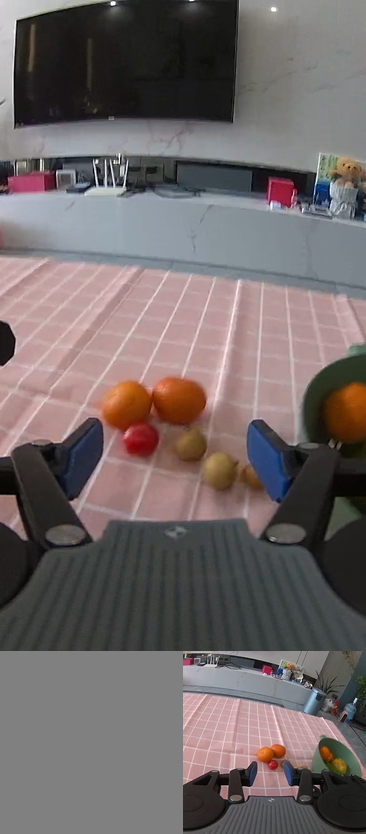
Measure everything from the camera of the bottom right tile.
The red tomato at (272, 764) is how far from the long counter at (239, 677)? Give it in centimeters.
152.8 cm.
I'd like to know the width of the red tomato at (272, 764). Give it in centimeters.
2.7 cm.
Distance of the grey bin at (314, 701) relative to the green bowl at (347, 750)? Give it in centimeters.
131.5 cm.
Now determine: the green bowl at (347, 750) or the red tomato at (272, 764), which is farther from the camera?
The green bowl.
